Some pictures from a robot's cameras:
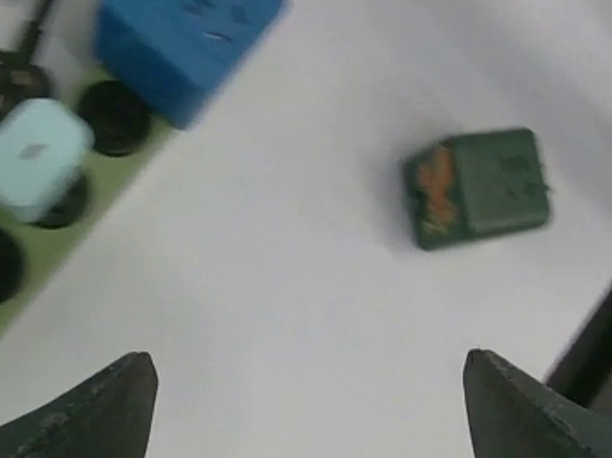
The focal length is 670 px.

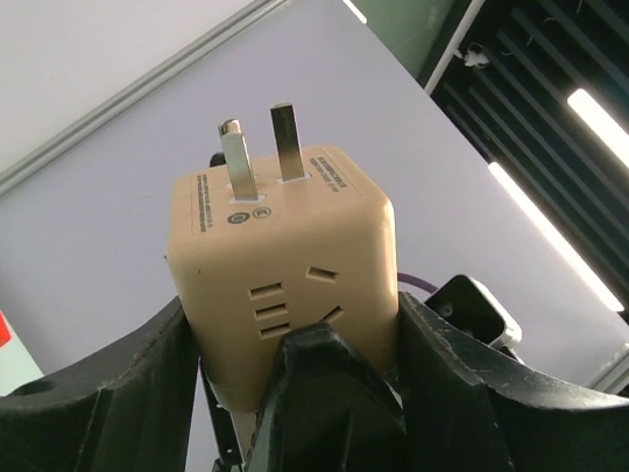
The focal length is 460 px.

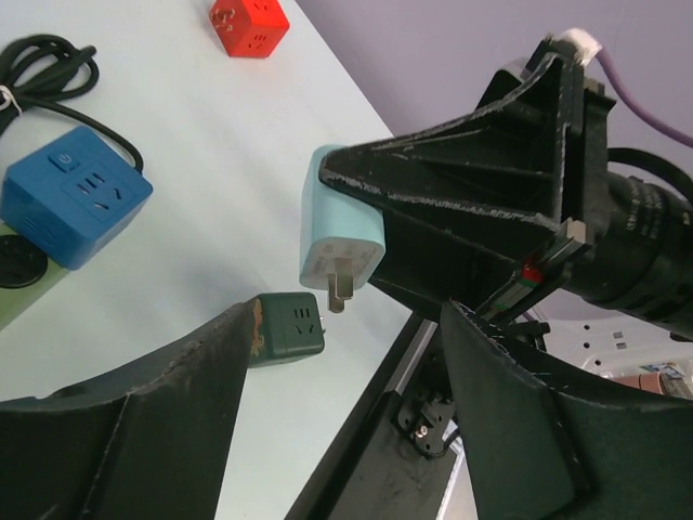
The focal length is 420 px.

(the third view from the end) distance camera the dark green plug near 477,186 0.349 m, roughly.
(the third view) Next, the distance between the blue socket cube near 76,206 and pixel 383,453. Looks like 0.359 m.
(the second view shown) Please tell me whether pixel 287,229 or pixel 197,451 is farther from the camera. Pixel 197,451 is the more distant one.
